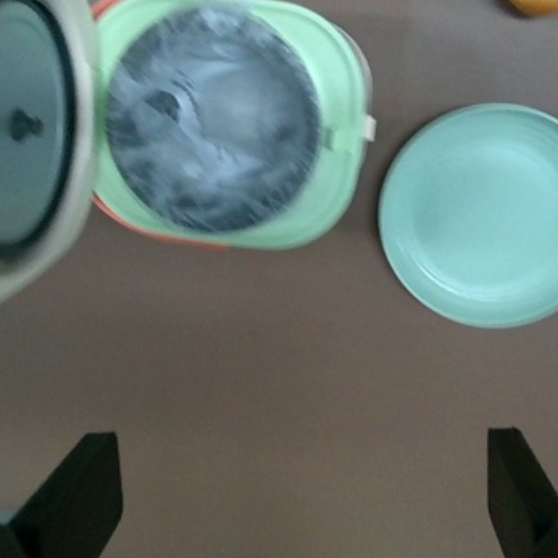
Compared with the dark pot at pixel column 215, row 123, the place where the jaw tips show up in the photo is lower.
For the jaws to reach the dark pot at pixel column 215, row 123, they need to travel 73 mm left, 76 mm up and 237 mm forward.
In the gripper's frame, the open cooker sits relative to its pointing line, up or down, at 113 mm up.
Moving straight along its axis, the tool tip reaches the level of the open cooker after 234 mm.
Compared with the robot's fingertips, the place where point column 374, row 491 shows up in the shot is lower.
